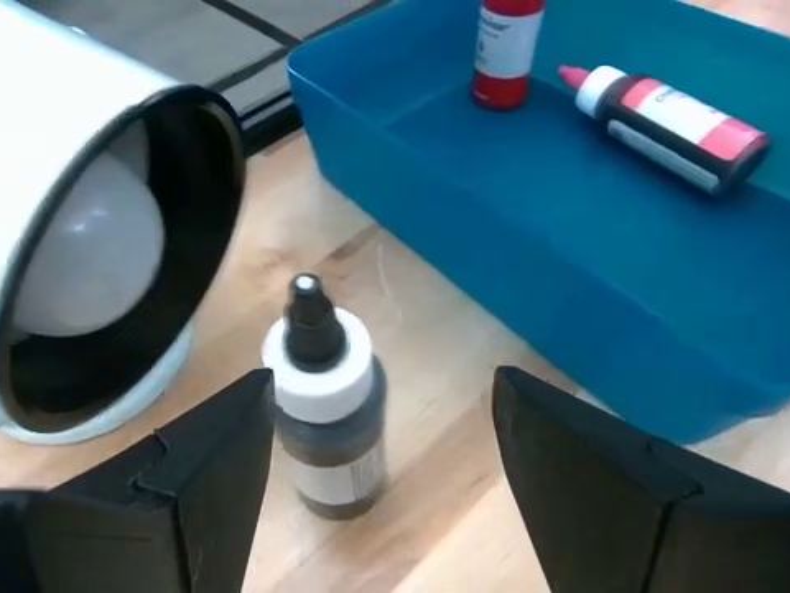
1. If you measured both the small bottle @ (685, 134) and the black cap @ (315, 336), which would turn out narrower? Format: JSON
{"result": "black cap"}
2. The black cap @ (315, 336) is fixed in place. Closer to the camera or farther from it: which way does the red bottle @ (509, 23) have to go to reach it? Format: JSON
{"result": "closer"}
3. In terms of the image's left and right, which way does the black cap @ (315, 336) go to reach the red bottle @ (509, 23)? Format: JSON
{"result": "right"}
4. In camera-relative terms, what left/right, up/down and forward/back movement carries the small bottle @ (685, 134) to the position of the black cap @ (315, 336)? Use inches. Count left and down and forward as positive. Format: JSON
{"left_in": 7.1, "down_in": 3.7, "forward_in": -6.1}
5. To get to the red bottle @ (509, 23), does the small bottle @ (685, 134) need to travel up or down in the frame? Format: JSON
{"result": "up"}
